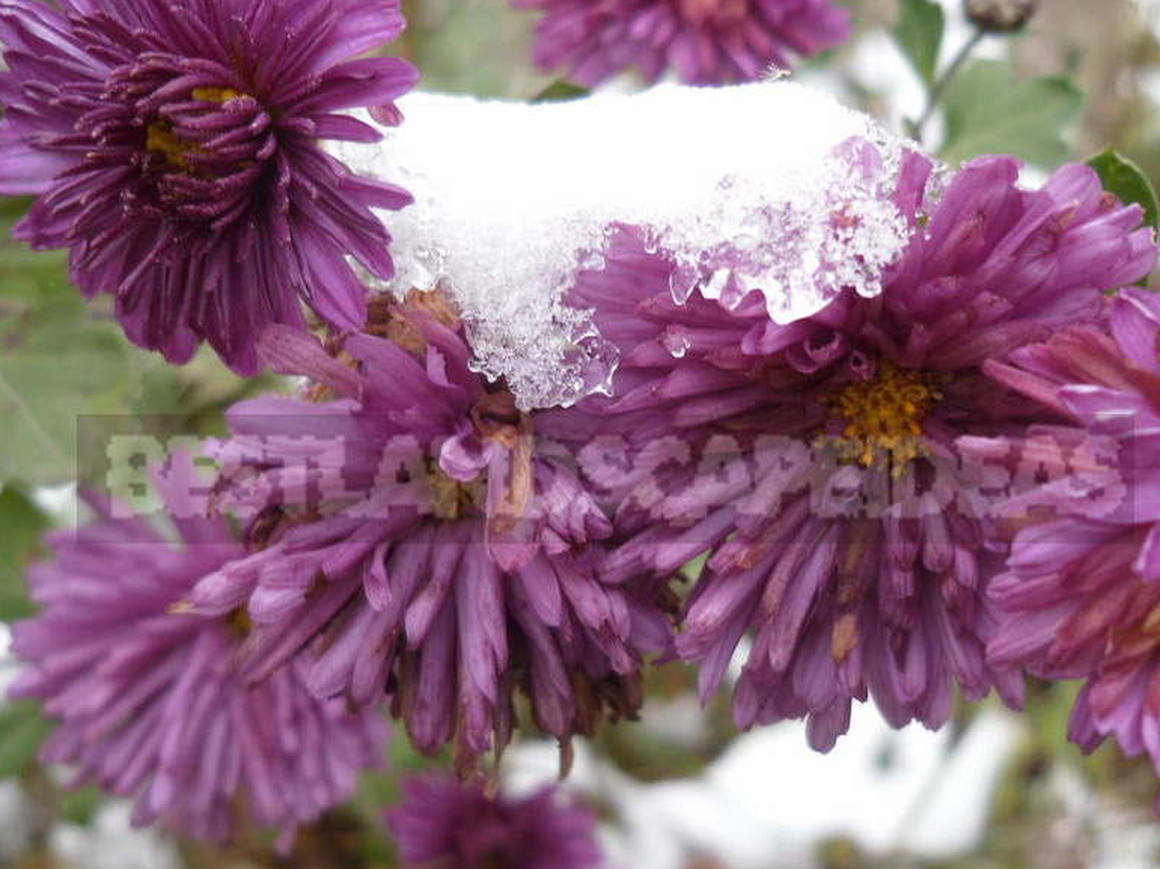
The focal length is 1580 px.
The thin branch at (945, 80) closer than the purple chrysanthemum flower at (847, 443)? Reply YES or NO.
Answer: NO
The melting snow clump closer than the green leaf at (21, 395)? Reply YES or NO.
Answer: YES
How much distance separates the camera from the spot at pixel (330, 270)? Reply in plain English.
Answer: Along the camera's viewing axis, the spot at pixel (330, 270) is 148 millimeters out.
